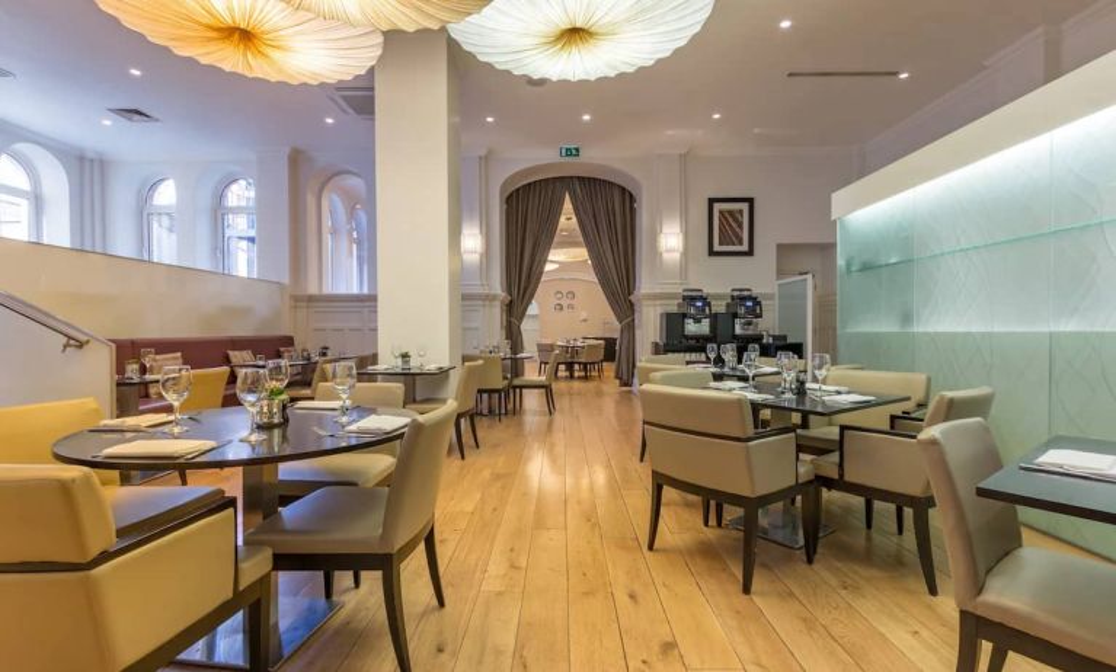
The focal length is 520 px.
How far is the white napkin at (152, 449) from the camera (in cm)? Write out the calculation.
Edges: (105, 448), (213, 448)
Actual size ≈ 32.1 cm
Size in the image = 213 - 105 = 108 px
Depth = focal length · actual size / size in the image = 520 · 32.1 / 108 = 154.6 cm
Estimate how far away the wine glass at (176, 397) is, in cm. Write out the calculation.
Edges: (175, 365), (175, 433)
Actual size ≈ 24.8 cm
Size in the image = 433 - 365 = 68 px
Depth = focal length · actual size / size in the image = 520 · 24.8 / 68 = 189.6 cm
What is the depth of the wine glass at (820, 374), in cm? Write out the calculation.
Edges: (817, 353), (817, 392)
Actual size ≈ 21.9 cm
Size in the image = 392 - 353 = 39 px
Depth = focal length · actual size / size in the image = 520 · 21.9 / 39 = 292.0 cm
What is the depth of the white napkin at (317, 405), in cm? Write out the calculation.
Edges: (292, 404), (340, 405)
Actual size ≈ 21.6 cm
Size in the image = √((340 - 292)² + (405 - 404)²) = 48 px
Depth = focal length · actual size / size in the image = 520 · 21.6 / 48 = 234.0 cm
